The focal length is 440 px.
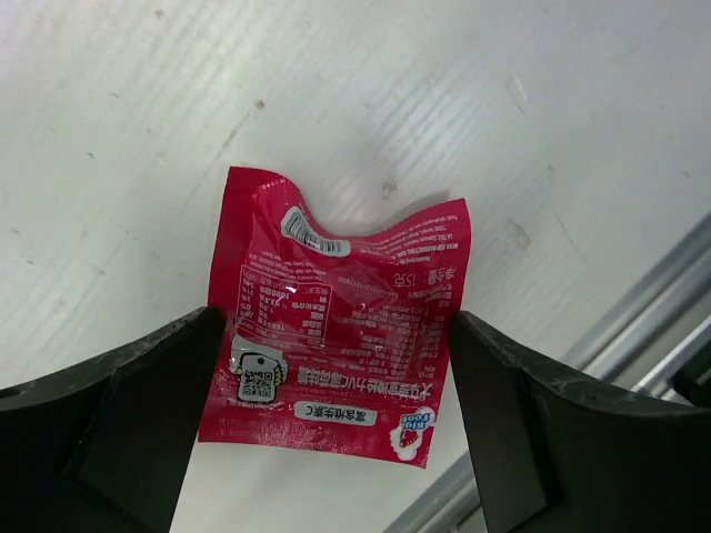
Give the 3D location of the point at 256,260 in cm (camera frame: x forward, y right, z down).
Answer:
(13.6, -2.8, -0.3)

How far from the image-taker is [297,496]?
18.9cm

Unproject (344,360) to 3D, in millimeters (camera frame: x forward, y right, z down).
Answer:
(152, -1, 31)

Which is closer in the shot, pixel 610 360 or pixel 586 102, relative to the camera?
pixel 586 102

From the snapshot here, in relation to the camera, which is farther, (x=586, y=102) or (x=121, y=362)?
(x=586, y=102)

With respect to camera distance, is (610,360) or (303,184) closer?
(303,184)

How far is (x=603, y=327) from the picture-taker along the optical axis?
0.589ft

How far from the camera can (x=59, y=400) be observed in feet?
0.232

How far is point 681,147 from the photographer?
0.154 meters

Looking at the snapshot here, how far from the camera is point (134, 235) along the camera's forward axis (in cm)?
13.7

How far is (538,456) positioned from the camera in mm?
78

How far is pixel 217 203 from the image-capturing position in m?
0.137

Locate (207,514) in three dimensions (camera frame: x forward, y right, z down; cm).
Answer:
(18.5, -6.0, 10.5)

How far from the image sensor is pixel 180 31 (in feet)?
0.389

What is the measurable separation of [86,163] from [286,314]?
0.245 ft

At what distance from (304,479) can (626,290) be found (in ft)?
0.506

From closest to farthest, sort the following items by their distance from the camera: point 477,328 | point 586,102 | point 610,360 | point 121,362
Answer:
point 121,362 < point 477,328 < point 586,102 < point 610,360

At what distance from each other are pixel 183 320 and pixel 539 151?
127 mm

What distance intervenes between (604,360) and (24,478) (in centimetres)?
20.1

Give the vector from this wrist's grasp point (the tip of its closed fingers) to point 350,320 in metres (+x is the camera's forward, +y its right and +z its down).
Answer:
(-0.004, 0.006, 0.000)

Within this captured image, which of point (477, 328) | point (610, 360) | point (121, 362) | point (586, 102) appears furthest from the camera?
point (610, 360)

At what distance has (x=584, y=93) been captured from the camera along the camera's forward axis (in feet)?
0.465

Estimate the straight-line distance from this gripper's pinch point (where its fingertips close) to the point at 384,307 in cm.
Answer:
1.9

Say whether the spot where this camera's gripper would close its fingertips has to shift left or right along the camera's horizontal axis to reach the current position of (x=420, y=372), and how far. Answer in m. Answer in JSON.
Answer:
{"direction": "right", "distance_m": 0.032}

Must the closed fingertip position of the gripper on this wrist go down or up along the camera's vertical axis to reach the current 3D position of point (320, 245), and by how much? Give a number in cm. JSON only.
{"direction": "up", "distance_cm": 2.4}

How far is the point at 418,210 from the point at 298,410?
83mm

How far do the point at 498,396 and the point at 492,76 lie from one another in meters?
0.097
